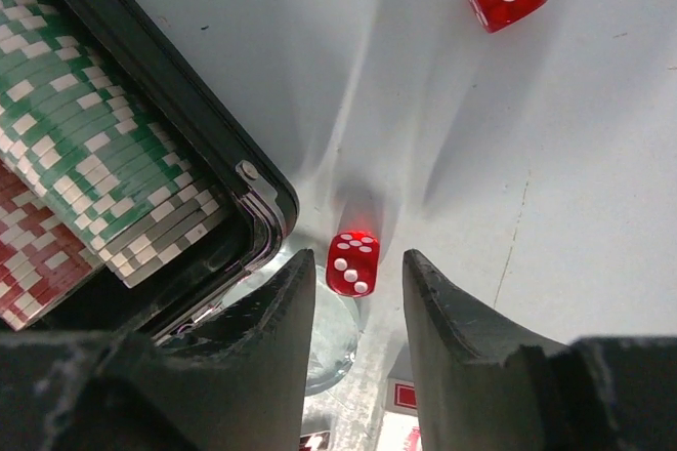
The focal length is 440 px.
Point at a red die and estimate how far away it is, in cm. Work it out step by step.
Pixel: (353, 248)
Opposite edges: (348, 295), (356, 232)
Size in the image = √((356 − 348)² + (295 − 232)²) = 64 px
True size ≈ 2.3 cm
Distance = focal length × true size ÷ size in the image = 440 × 2.3 ÷ 64 = 15.8 cm
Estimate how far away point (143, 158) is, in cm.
11.7
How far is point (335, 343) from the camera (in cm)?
17.8
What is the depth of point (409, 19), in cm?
13.7
